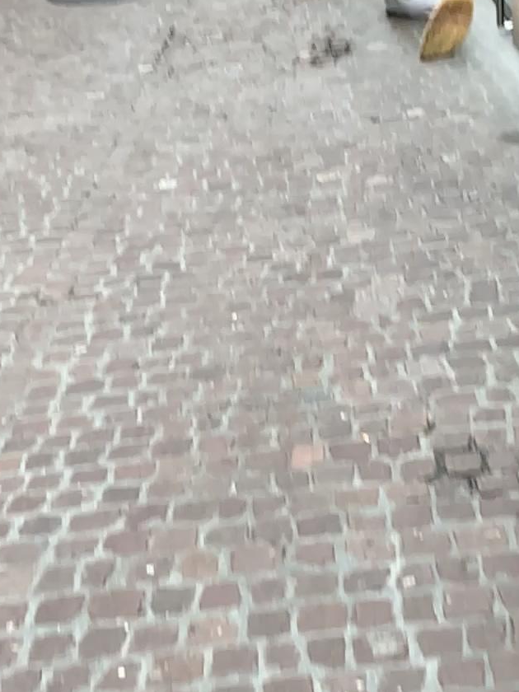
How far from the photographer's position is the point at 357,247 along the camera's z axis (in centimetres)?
425

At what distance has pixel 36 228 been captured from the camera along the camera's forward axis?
4758mm

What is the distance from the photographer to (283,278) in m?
4.08

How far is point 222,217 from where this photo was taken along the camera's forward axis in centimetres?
467

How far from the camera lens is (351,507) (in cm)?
285

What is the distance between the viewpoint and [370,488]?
291 cm

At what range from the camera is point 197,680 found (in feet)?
7.83

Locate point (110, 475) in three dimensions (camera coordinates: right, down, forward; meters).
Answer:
(-0.35, 0.30, 3.10)

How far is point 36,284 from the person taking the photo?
4259mm

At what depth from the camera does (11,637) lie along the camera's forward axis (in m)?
2.59
